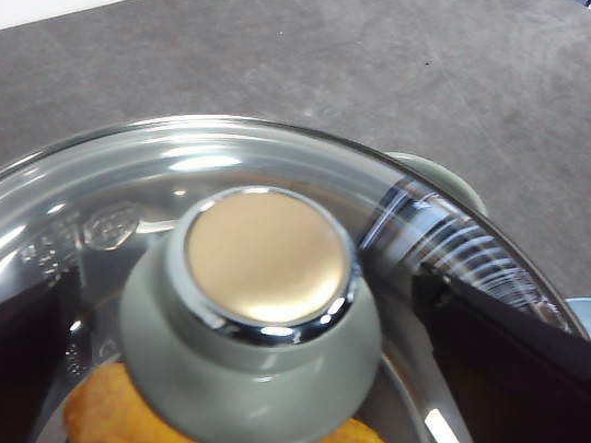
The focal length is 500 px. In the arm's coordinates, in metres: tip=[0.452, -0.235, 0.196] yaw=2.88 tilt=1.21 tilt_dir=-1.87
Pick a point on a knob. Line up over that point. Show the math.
Knob: pixel (263, 268)
Going straight down, the gripper lands at: (248, 281)
Error right in the picture ≈ 0.003 m
Error up in the picture ≈ -0.005 m (as if seen from straight overhead; perspective puts the point's pixel above the landing spot)
Picture right, in the arm's axes = (cos(yaw), sin(yaw)) = (cos(2.88), sin(2.88)) = (-0.966, 0.259)
Picture up, in the arm's axes = (-sin(yaw), cos(yaw)) = (-0.259, -0.966)
Move = error right × picture right + error up × picture up = 0.003 × (-0.966, 0.259) + (-0.005) × (-0.259, -0.966) = (-0.002, 0.006) m
New position = tip + move = (0.452, -0.235) + (-0.002, 0.006) = (0.450, -0.229) m
Distance to move = √((-0.002)² + 0.006²) = 0.006 m
Lined up to begin with (within 0.02 m)? 0.006 < 0.02, so yes
